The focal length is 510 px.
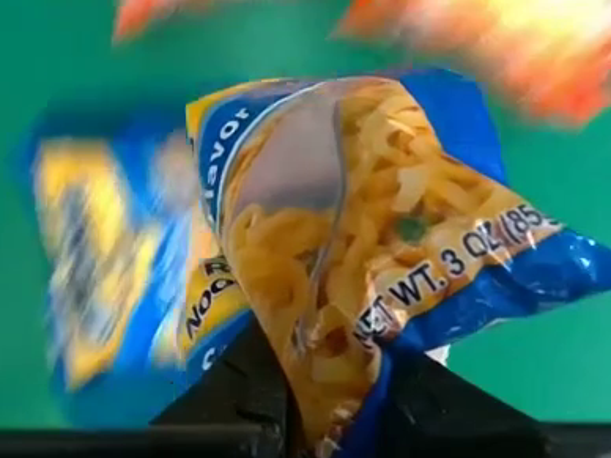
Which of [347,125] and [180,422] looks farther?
[347,125]

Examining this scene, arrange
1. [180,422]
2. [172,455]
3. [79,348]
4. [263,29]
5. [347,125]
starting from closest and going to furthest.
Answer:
[172,455]
[180,422]
[347,125]
[79,348]
[263,29]

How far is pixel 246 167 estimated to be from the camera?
0.311 ft

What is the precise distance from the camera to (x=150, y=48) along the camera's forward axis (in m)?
0.282

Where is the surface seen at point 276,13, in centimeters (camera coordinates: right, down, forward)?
(-1.6, -11.6, 27.7)

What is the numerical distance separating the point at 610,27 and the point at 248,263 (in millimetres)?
247

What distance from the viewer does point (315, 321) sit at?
0.244ft

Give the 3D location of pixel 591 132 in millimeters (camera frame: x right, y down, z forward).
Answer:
(153, -52, 286)

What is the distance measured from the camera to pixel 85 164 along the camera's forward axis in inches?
9.62

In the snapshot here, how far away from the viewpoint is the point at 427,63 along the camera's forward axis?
0.915ft

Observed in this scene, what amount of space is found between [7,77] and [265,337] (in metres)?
0.285

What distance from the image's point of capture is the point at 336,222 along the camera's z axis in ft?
0.260

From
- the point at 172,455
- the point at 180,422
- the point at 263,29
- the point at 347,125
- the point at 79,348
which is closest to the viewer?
the point at 172,455

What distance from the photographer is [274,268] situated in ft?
0.268

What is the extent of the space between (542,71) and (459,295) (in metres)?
0.216

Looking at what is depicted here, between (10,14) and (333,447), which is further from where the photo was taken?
(10,14)

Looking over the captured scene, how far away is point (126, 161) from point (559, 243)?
218 millimetres

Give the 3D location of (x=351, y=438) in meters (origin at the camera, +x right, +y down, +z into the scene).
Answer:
(0.006, 0.029, 0.071)

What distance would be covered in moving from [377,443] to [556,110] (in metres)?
0.233

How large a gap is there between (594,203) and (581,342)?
0.081 metres

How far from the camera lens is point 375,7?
0.260 metres

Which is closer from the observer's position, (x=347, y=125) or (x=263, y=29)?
(x=347, y=125)

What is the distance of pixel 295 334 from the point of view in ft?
0.249
